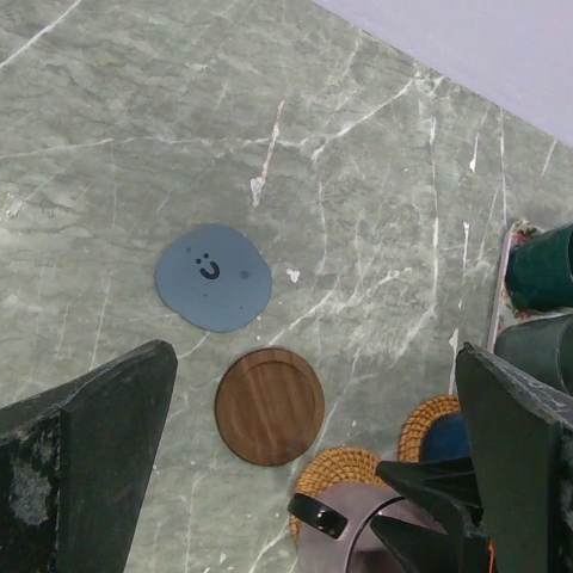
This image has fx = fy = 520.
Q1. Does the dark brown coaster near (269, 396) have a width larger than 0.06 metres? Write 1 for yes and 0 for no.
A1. 1

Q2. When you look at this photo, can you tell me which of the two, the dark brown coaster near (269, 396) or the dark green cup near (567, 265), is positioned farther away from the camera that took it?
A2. The dark green cup.

